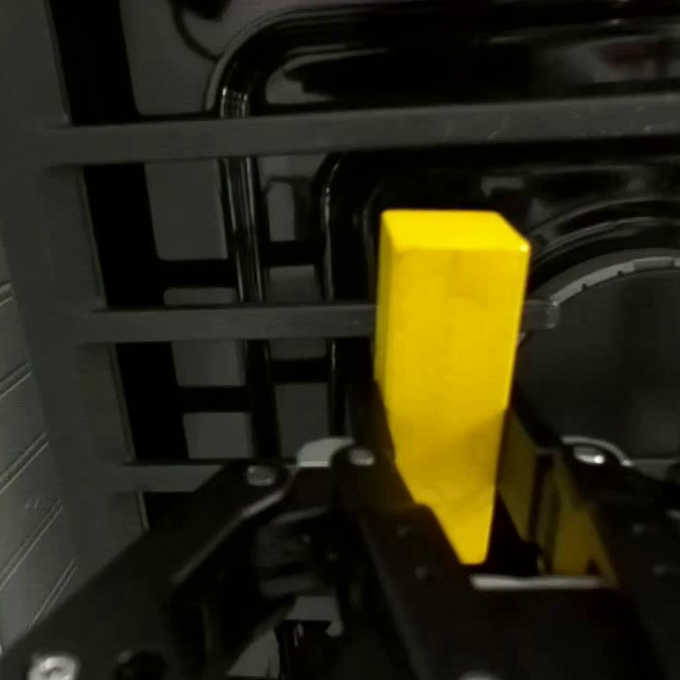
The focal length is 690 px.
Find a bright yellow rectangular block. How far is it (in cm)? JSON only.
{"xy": [451, 251], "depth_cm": 14.0}
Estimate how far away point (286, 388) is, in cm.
24.1
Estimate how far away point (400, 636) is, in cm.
7.7
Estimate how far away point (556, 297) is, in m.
0.221
